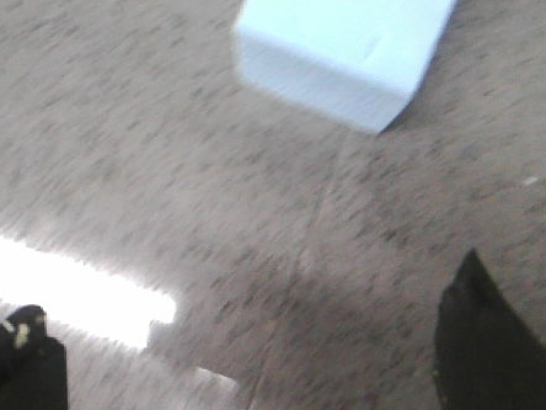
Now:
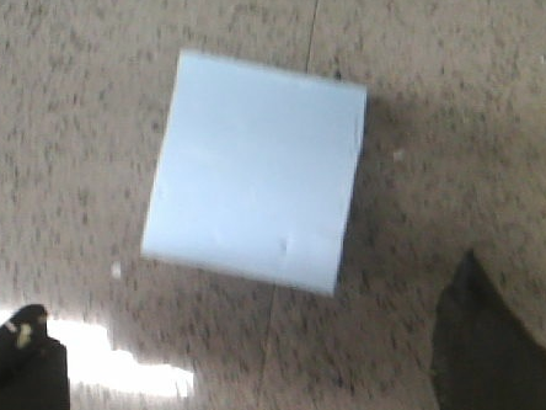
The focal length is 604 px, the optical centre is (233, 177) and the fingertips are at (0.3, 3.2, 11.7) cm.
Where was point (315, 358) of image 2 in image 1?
[372, 208]
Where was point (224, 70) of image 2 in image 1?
out of view
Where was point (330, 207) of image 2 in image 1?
[424, 15]
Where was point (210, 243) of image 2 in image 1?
[299, 33]
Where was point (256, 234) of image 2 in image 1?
[345, 30]
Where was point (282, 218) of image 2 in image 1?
[373, 20]
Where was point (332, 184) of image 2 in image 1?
out of view
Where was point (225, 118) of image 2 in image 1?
out of view
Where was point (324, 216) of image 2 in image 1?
[416, 23]
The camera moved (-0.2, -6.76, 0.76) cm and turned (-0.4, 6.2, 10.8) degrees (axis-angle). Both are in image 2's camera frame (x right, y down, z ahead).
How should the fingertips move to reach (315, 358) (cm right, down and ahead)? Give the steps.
In image 1: (372, 208)
Lens distortion: small
Without the rotation = (372, 208) rotated by (0.4, -6.2, -10.8) degrees = (308, 183)
Shift in y = 183 - 358 = -175 px
Pixels from centre = 183 - 177 = 6 px
Depth = (focal length * move down - pixels from centre * move ahead) / shift = (604 * (-6.76) - 6 * 0.76) / (-175) = (-4083.04 - 4.56) / (-175) = -4087.6 / (-175) = 23.4 cm
Right of the camera = (x - centre x) * depth / focal length = (315 - 233) * 23.4 / 604 = 3.2 cm
Down from the camera = (y - centre y) * depth / focal length = (358 - 177) * 23.4 / 604 = 7.0 cm
Offset = (right, down, depth) - fingertips = (3.2, 7.0, 23.4) - (0.3, 3.2, 11.7) = (2.9, 3.8, 11.7) cm
Is that point where the fingertips would close? no
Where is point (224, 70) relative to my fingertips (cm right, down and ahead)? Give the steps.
In image 1: out of view, so can't triangulate
Depth by eye ~ 18.9 cm
Right of the camera = (x - centre x) * depth / focal length = (224 - 233) * 18.9 / 604 = -0.3 cm
Down from the camera = (y - centre y) * depth / focal length = (70 - 177) * 18.9 / 604 = -3.3 cm
Offset = (right, down, depth) - fingertips = (-0.3, -3.3, 18.9) - (0.3, 3.2, 11.7) = (-0.6, -6.5, 7.2) cm
Is that point where the fingertips would close? no
